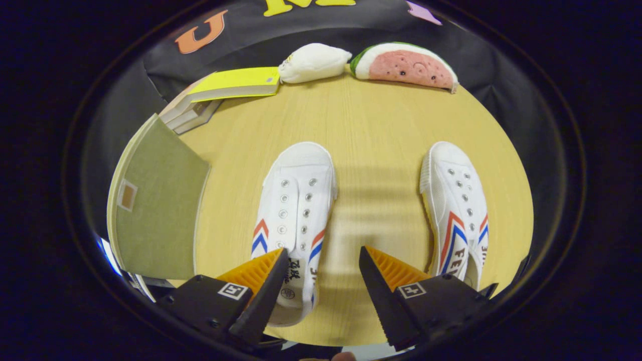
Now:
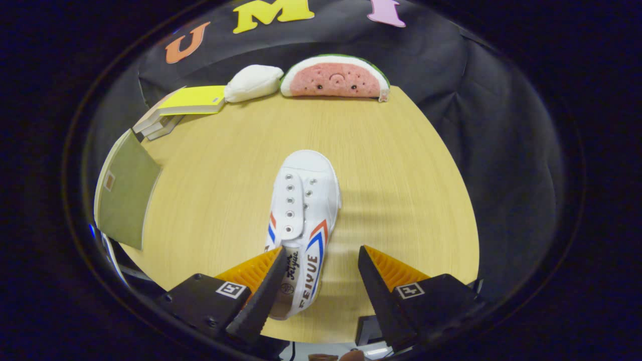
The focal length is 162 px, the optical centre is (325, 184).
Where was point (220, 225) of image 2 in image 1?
[363, 238]
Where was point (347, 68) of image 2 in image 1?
[426, 59]
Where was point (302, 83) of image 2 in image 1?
[385, 67]
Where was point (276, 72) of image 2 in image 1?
[343, 53]
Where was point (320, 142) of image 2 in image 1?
[436, 133]
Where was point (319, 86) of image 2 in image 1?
[402, 72]
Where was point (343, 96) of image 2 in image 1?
[421, 84]
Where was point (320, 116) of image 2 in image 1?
[415, 104]
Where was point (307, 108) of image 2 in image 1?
[395, 93]
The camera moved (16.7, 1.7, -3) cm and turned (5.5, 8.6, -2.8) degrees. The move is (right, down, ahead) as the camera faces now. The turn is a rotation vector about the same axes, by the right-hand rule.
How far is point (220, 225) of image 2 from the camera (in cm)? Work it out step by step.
Same point in image 1: (363, 238)
Lens distortion: too large to triangulate
Depth by eye: about 19.4 cm
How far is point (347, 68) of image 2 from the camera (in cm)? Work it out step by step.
Same point in image 1: (426, 59)
Lens distortion: too large to triangulate
Depth by eye: about 28.8 cm
